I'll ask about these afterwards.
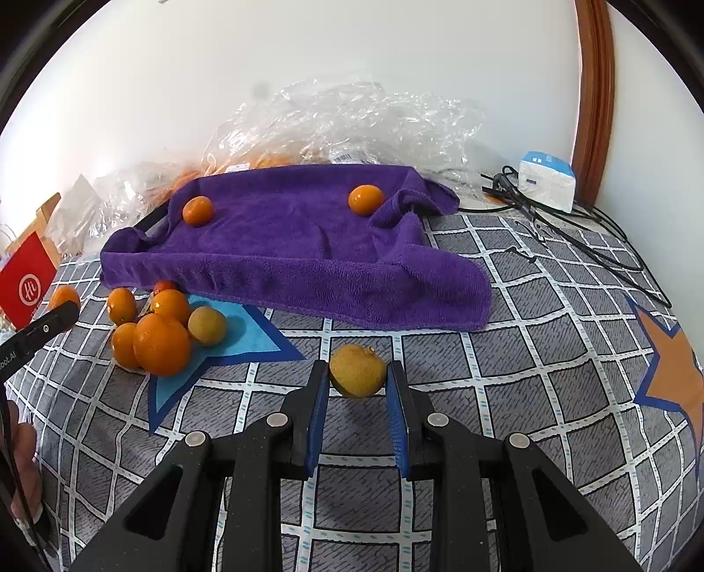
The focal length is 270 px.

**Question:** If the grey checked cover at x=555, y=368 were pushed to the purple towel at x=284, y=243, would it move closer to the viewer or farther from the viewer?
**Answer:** farther

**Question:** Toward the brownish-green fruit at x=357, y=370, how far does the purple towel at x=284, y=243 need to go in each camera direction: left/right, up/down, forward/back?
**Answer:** 6.4 cm to the right, 7.9 cm down, 12.5 cm back

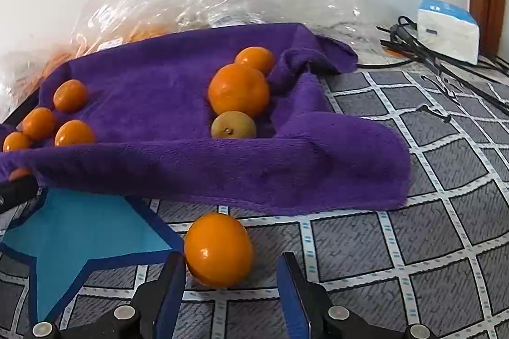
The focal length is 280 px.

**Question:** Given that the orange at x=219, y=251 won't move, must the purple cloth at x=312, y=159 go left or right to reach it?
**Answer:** left

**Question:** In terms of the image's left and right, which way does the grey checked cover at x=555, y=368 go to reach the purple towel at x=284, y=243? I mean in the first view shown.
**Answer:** left

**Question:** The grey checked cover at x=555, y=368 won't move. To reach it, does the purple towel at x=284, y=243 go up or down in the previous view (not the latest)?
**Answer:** down

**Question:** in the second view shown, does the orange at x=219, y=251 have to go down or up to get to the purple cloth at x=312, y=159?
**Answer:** up

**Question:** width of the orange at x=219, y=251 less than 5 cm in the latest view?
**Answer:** yes

